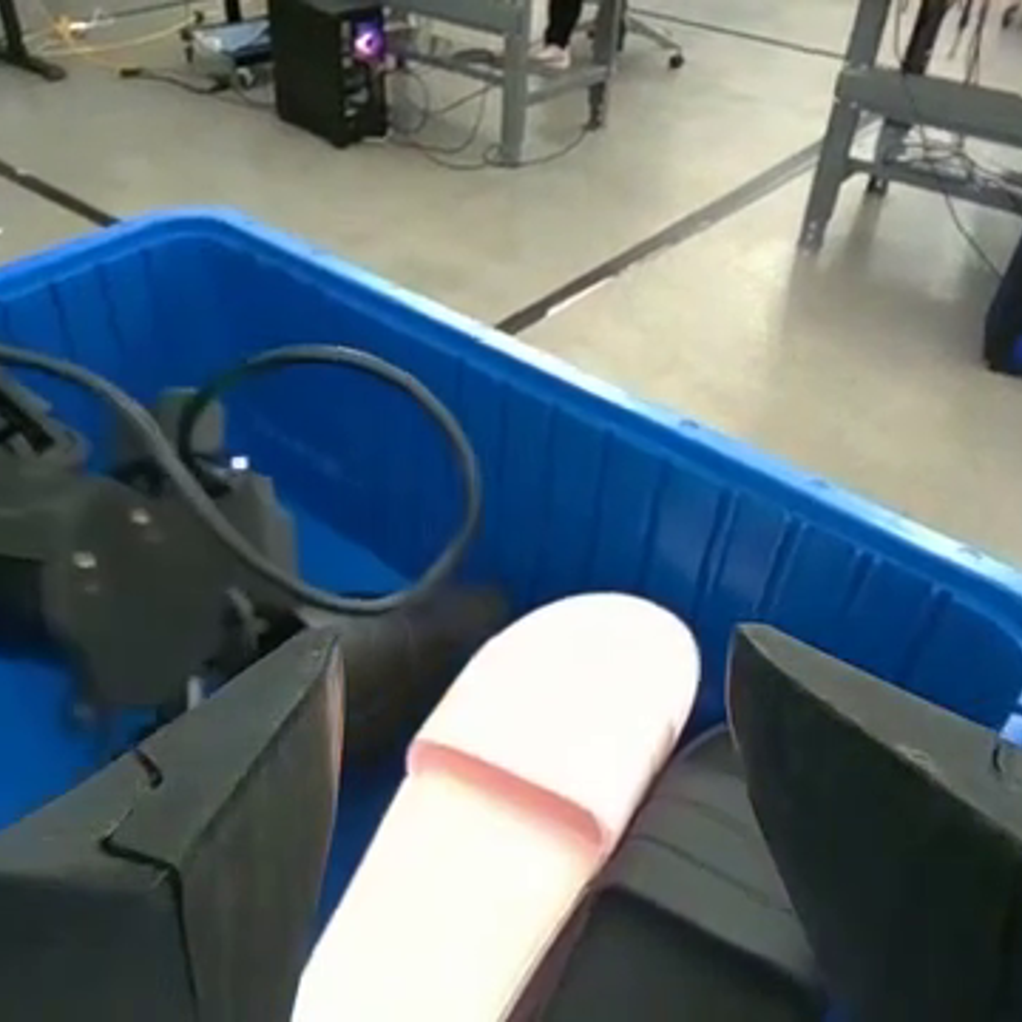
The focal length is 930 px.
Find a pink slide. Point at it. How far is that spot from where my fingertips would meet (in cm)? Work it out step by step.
Where the fingertips would meet: pixel (560, 666), depth ≈ 10.9 cm
Pink slide: pixel (543, 753), depth ≈ 38.8 cm
Ahead = object depth - fingertip depth = 38.8 - 10.9 = 27.9 cm
Right of the fingertips ≈ 2.0 cm
Down from the fingertips ≈ 8.4 cm
Straight-line distance = sqrt(ahead^2 + right^2 + down^2) = sqrt(27.9^2 + 2.0^2 + 8.4^2) = 29.2 cm
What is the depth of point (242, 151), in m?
3.591
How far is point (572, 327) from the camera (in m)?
2.576
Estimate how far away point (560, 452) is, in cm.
46.8
